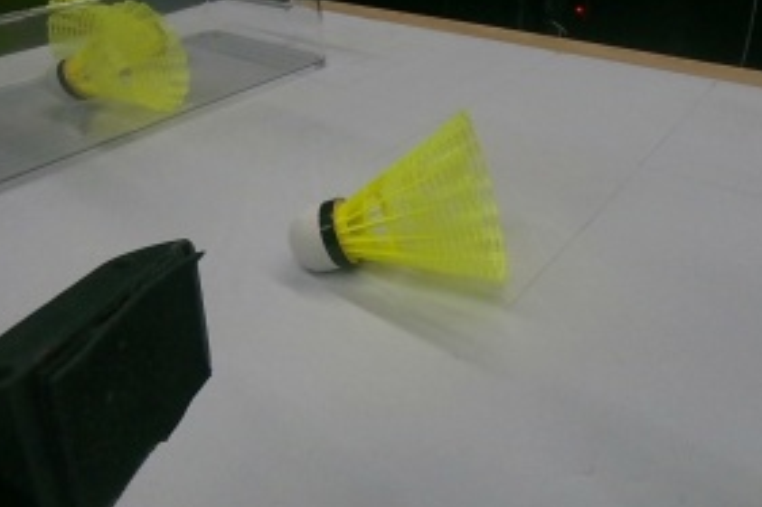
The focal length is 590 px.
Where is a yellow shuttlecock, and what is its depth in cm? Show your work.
Pixel: (123, 61)
Edges: (49, 38), (186, 59)
Size in pixels = sqrt((186 - 49)**2 + (59 - 38)**2) = 139 px
Physical size ~ 7.3 cm
Distance from the camera = focal length * physical size / size in pixels = 590 * 7.3 / 139 = 31.0 cm
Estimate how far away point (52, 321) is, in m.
0.06
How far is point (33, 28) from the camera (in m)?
0.28
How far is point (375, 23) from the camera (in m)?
0.53
